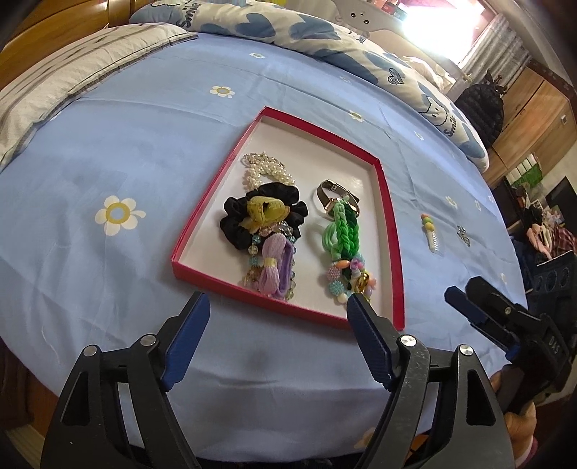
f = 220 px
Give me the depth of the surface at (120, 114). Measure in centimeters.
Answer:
23.4 centimetres
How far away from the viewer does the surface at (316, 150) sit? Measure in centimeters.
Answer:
32.4 centimetres
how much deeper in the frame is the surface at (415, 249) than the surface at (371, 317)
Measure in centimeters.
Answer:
20.2 centimetres
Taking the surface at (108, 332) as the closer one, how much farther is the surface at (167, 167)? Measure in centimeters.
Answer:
9.5 centimetres
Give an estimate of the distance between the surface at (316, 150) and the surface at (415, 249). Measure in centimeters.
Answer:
21.6 centimetres
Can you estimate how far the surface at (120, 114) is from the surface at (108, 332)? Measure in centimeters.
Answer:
30.1 centimetres
